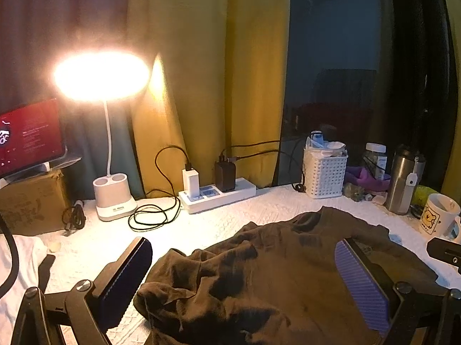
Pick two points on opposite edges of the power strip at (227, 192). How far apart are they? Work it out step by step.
Real span ≈ 19.3 cm
Edges: (181, 203), (255, 186)
Span in the image = √((255 - 181)² + (203 - 186)²) = 76 px
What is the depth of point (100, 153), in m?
0.44
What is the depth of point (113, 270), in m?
0.07
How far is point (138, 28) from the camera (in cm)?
31.8
